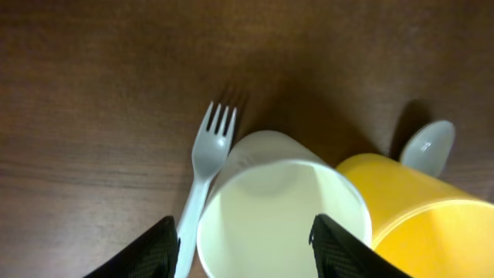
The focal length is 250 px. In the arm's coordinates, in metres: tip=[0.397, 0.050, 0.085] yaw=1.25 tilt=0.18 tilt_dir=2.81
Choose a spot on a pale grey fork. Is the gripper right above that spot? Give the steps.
Pale grey fork: pixel (213, 143)
Spot straight below the gripper: (246, 150)
Gap right in the image ≈ -0.023 m
Gap up in the image ≈ 0.007 m
Image right, in the arm's axes = (cos(yaw), sin(yaw)) = (cos(1.25), sin(1.25)) = (0.315, 0.949)
Image up, in the arm's axes = (-sin(yaw), cos(yaw)) = (-0.949, 0.315)
Move = gap right × image right + gap up × image up = -0.023 × (0.315, 0.949) + 0.007 × (-0.949, 0.315) = (-0.014, -0.020) m
Target = tip + move = (0.397, 0.050) + (-0.014, -0.020) = (0.383, 0.030) m
Distance to move = √((-0.014)² + (-0.020)²) = 0.024 m
Lined up (within 0.02 m)? 0.024 ≥ 0.02, so no
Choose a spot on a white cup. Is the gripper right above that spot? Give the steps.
White cup: pixel (276, 186)
Spot straight below the gripper: (246, 150)
Gap right in the image ≈ 0.022 m
Gap up in the image ≈ -0.026 m
Image right, in the arm's axes = (cos(yaw), sin(yaw)) = (cos(1.25), sin(1.25)) = (0.315, 0.949)
Image up, in the arm's axes = (-sin(yaw), cos(yaw)) = (-0.949, 0.315)
Move = gap right × image right + gap up × image up = 0.022 × (0.315, 0.949) + (-0.026) × (-0.949, 0.315) = (0.032, 0.013) m
Target = tip + move = (0.397, 0.050) + (0.032, 0.013) = (0.429, 0.063) m
Distance to move = √(0.032² + 0.013²) = 0.035 m
Lined up (within 0.02 m)? 0.035 ≥ 0.02, so no
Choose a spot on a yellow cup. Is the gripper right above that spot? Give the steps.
Yellow cup: pixel (433, 222)
Spot straight below the gripper: (246, 150)
Gap right in the image ≈ 0.111 m
Gap up in the image ≈ -0.027 m
Image right, in the arm's axes = (cos(yaw), sin(yaw)) = (cos(1.25), sin(1.25)) = (0.315, 0.949)
Image up, in the arm's axes = (-sin(yaw), cos(yaw)) = (-0.949, 0.315)
Move = gap right × image right + gap up × image up = 0.111 × (0.315, 0.949) + (-0.027) × (-0.949, 0.315) = (0.061, 0.097) m
Target = tip + move = (0.397, 0.050) + (0.061, 0.097) = (0.458, 0.147) m
Distance to move = √(0.061² + 0.097²) = 0.115 m
Lined up (within 0.02 m)? 0.115 ≥ 0.02, so no
